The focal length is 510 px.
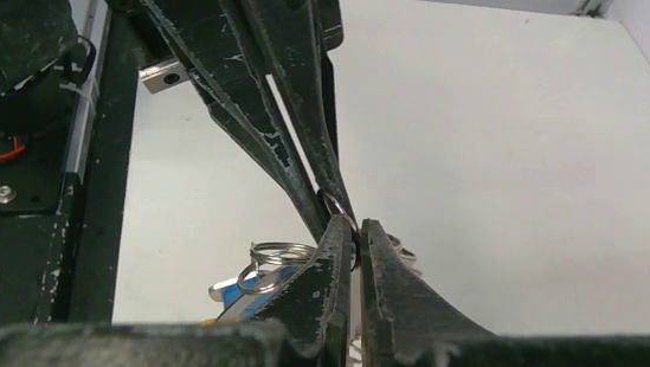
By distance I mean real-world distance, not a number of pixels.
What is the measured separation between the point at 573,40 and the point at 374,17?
304 mm

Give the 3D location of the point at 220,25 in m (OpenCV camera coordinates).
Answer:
(-0.028, -0.043, 0.138)

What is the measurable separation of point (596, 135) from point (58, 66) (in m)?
0.59

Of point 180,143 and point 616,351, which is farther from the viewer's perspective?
point 180,143

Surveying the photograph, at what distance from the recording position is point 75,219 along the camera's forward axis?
441 millimetres

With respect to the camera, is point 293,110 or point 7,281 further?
point 7,281

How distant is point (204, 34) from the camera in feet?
0.45

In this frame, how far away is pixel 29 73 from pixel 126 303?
0.19 m

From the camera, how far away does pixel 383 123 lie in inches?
21.90

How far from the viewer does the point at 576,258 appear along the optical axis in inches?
19.62

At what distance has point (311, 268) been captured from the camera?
0.339 ft

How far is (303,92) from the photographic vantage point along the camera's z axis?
15.0 centimetres

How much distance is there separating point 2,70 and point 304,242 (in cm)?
26.1

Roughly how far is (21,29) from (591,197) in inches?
21.95

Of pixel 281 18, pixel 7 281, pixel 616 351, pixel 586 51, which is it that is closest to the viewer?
pixel 616 351

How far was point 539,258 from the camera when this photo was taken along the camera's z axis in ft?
1.61

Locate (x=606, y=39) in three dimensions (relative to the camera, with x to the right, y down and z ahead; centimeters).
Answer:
(42.9, -21.9, 73.5)

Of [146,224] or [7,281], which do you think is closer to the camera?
[7,281]

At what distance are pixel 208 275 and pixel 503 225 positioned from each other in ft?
0.95

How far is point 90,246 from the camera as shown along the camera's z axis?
434 millimetres

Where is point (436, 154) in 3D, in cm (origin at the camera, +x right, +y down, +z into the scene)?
(12.1, -3.2, 54.4)

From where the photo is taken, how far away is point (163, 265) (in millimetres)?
426

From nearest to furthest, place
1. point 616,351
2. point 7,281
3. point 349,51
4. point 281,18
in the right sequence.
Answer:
point 616,351, point 281,18, point 7,281, point 349,51
